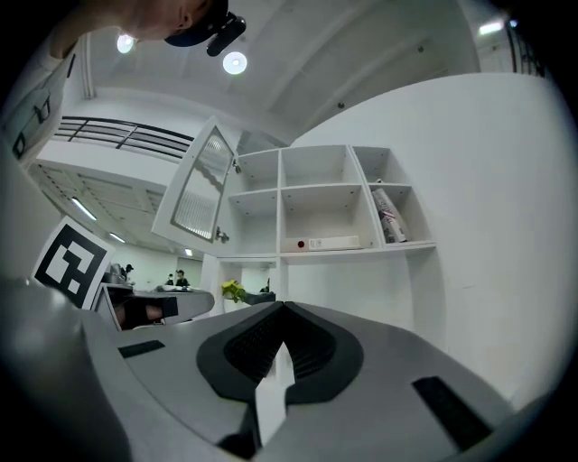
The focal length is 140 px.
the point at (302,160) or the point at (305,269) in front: the point at (302,160)
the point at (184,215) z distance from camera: 0.40 m
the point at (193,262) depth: 4.28 m
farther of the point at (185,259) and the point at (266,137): the point at (185,259)
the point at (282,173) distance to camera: 0.73 m
